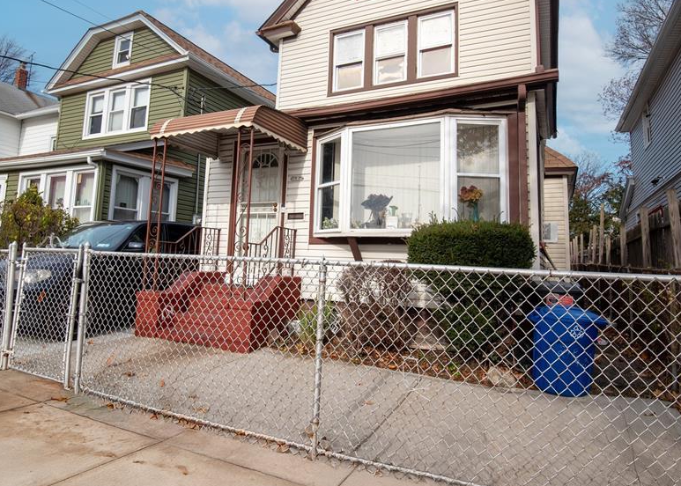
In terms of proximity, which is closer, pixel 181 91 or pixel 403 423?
pixel 403 423

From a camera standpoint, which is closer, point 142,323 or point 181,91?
point 142,323

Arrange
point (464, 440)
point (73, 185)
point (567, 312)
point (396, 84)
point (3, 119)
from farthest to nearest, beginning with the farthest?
point (3, 119)
point (73, 185)
point (396, 84)
point (567, 312)
point (464, 440)

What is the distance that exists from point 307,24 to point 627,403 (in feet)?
29.3

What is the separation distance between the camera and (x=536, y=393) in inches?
183

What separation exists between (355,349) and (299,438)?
2022mm

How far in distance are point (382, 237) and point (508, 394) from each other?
373 centimetres

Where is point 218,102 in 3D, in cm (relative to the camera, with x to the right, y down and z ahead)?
(-403, -466, 1473)

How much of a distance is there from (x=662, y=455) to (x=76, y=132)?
18.0m

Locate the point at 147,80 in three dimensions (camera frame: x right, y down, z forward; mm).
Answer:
(-6247, -5291, 14463)

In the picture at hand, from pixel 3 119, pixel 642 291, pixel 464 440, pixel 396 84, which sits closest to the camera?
pixel 464 440

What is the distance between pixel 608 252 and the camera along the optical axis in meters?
14.2

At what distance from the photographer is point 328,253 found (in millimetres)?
8485

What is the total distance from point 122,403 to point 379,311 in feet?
9.68

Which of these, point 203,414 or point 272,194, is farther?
point 272,194

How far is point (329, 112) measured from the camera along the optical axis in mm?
8396

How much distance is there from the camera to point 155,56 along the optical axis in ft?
47.4

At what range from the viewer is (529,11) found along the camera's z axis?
7.55 metres

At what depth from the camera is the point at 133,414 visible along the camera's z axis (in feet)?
13.0

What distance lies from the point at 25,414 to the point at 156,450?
4.76ft

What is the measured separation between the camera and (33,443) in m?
3.32

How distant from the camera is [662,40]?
35.9 ft

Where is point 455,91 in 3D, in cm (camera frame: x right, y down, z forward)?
(193, -254, 736)
